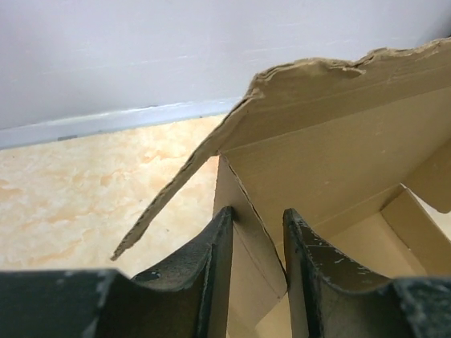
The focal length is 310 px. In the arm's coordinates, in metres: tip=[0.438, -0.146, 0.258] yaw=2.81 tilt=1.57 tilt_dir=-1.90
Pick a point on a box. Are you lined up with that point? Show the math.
Box: pixel (334, 140)
Spot straight below the gripper: (247, 333)
Offset right in the picture: about 0.039 m
Offset up in the picture: about 0.046 m
Picture right, in the arm's axes = (cos(yaw), sin(yaw)) = (cos(2.81), sin(2.81)) = (-0.946, 0.326)
Picture up, in the arm's axes = (-sin(yaw), cos(yaw)) = (-0.326, -0.946)
Move = offset right * picture right + offset up * picture up = 0.039 * (-0.946, 0.326) + 0.046 * (-0.326, -0.946) = (-0.052, -0.031) m
New position = tip + move = (0.438, -0.146) + (-0.052, -0.031) = (0.386, -0.177) m
Length of the move = sqrt((-0.052)^2 + (-0.031)^2) = 0.061 m
Lined up (within 0.02 m)? 0.061 >= 0.02, so no
